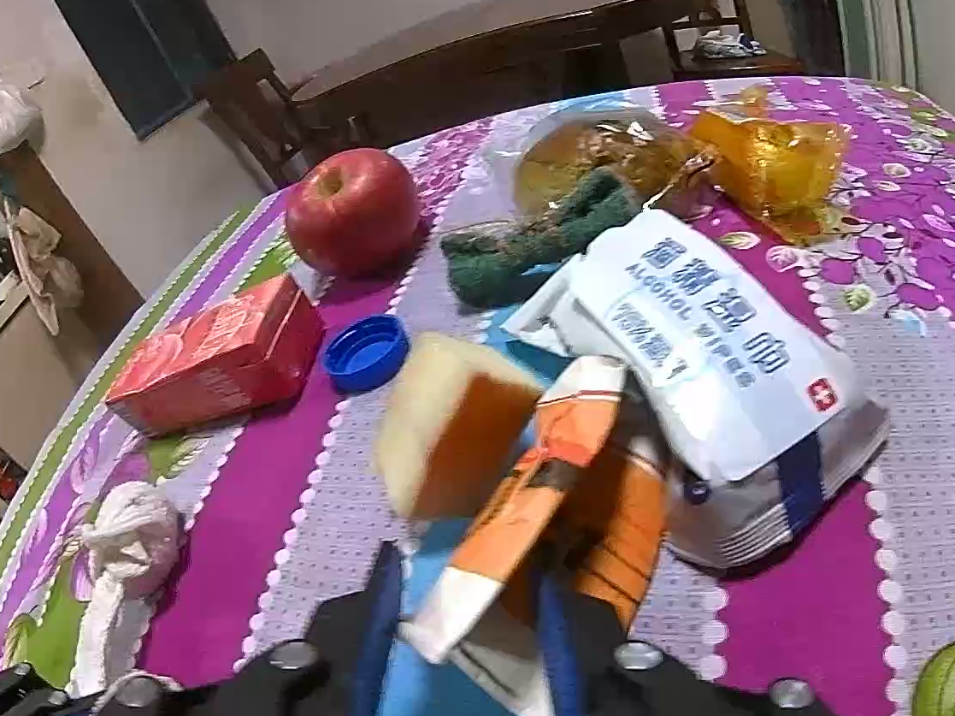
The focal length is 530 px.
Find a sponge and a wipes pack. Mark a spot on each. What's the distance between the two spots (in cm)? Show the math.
Sponge: at (446, 429), depth ≈ 13.6 cm
Wipes pack: at (716, 387), depth ≈ 11.1 cm
Difference across the image ≈ 6.3 cm
Depth difference = 13.6 - 11.1 = 2.5 cm
Straight-line distance = √(difference across the image² + depth difference²) = √(6.3² + 2.5²) = 6.8 cm
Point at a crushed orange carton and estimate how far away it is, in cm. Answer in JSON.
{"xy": [545, 489], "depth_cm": 11.0}
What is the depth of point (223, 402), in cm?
23.8
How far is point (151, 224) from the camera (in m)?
1.345
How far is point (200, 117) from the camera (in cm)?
149.7
